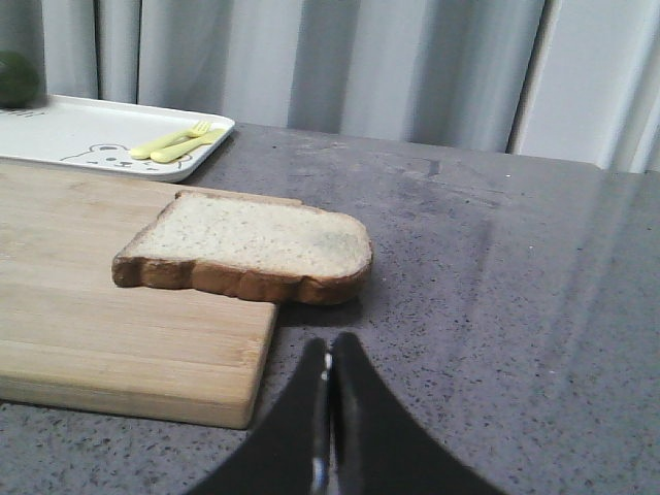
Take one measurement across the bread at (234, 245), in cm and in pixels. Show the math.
Physical span ≈ 13.8 cm
Opposite edges: (135, 235), (371, 260)
Span in pixels = √((371 − 135)² + (260 − 235)²) = 237 px
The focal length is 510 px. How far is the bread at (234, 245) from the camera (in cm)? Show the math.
Distance = focal length × physical span / span in pixels = 510 × 13.8 / 237 = 29.7 cm
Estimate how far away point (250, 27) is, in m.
0.730
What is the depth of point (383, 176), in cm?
57.6
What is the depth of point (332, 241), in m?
0.318
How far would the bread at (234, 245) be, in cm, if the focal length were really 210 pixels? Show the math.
Distance = focal length × physical span / span in pixels = 210 × 13.8 / 237 = 12.2 cm
